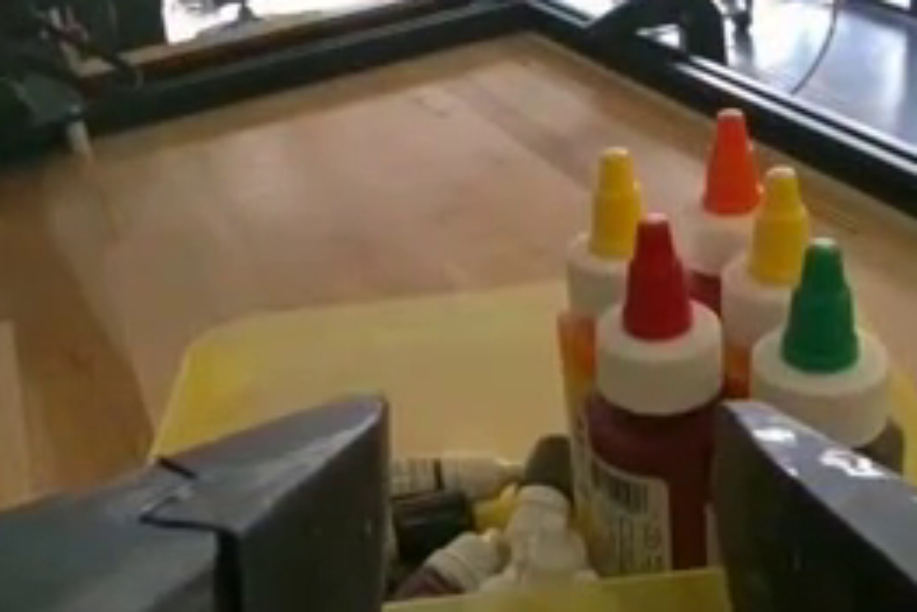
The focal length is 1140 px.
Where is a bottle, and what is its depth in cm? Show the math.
Position in the image: (659, 340)
Edges: (597, 394), (716, 403)
Size in pixels = √((716 − 597)² + (403 − 394)²) = 119 px
Actual size ≈ 2.5 cm
Distance = focal length × actual size ÷ size in pixels = 1140 × 2.5 ÷ 119 = 23.9 cm
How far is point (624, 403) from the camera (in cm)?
24.6
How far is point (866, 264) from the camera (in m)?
0.457
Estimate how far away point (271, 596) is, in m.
0.069
